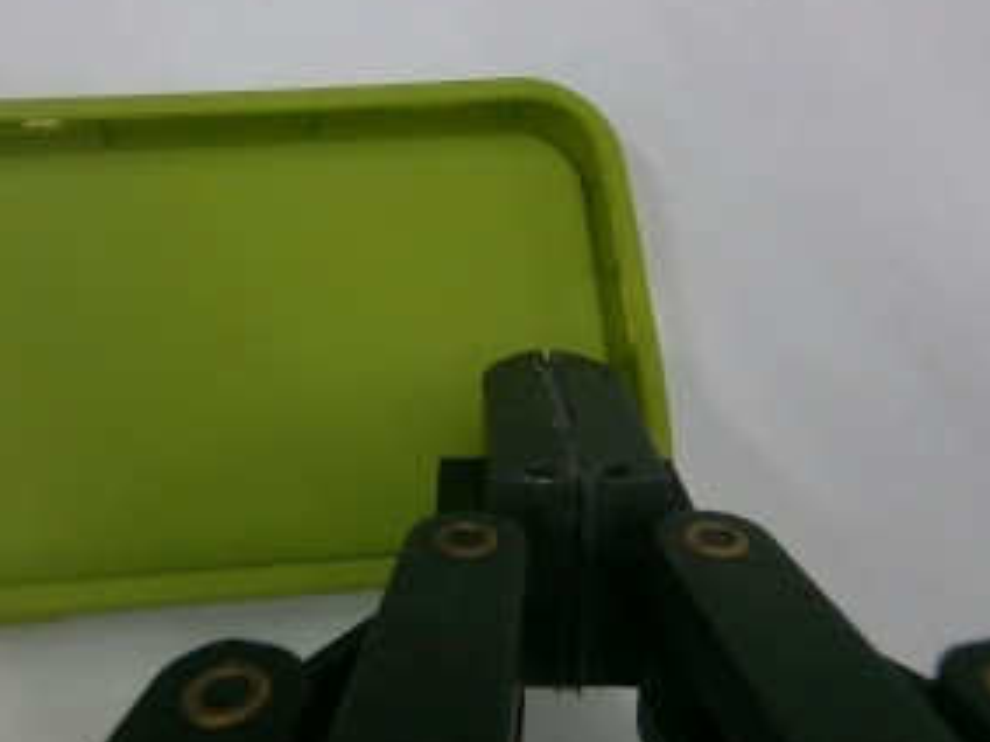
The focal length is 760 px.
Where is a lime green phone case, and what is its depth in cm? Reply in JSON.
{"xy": [201, 292], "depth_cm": 12.0}
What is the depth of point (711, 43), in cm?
14.3
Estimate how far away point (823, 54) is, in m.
0.144
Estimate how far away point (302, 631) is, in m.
0.102
